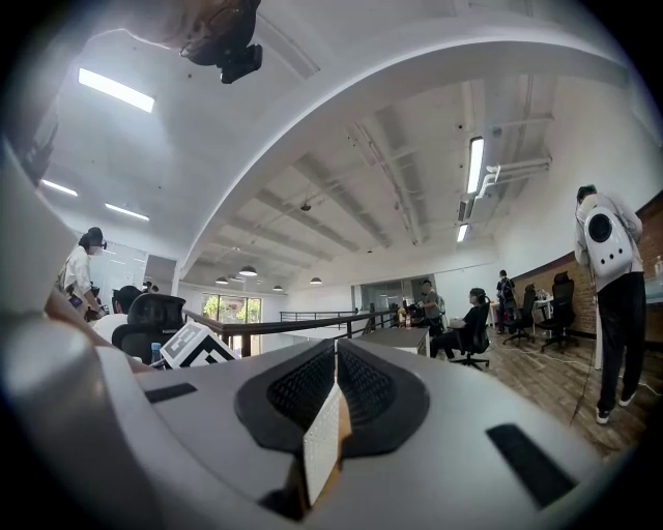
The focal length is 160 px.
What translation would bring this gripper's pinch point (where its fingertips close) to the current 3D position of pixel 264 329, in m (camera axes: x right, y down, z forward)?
(-0.521, 0.444, 0.943)

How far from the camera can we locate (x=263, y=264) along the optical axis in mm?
6852

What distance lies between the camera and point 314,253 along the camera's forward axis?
6.470 m

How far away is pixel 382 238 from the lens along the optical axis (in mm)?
5795

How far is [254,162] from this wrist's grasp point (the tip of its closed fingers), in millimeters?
1365

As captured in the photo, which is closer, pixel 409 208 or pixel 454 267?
pixel 409 208

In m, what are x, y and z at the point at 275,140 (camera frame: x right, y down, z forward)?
(-0.416, -0.837, 0.868)

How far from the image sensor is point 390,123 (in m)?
1.784

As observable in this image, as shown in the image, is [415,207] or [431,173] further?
[415,207]

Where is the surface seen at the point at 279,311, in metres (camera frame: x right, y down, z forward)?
(-2.623, 2.237, 6.821)

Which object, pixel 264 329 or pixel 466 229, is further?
pixel 466 229

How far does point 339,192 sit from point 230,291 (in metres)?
6.143

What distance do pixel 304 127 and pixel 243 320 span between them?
24.414 ft

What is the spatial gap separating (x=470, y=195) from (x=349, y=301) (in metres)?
5.434

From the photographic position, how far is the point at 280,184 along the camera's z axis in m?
3.149

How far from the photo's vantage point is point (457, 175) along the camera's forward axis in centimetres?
252.4

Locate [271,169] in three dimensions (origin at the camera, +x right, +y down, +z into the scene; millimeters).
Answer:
(-502, -734, 1070)

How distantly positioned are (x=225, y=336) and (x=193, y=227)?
481.7 centimetres

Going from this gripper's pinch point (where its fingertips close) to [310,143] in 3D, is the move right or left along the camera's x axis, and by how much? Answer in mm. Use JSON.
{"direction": "left", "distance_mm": 166}

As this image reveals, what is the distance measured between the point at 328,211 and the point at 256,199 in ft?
6.384

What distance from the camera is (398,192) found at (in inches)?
121.64

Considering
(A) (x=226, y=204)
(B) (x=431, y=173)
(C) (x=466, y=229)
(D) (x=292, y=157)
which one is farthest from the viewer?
(C) (x=466, y=229)

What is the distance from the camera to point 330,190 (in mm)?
3335

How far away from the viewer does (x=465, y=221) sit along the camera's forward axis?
10.065 ft

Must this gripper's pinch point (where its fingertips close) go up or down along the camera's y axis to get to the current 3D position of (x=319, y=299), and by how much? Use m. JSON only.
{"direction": "down", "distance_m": 1.620}

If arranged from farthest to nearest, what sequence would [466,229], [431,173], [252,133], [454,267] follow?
[454,267] > [466,229] > [431,173] > [252,133]

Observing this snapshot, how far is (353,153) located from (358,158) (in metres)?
0.158
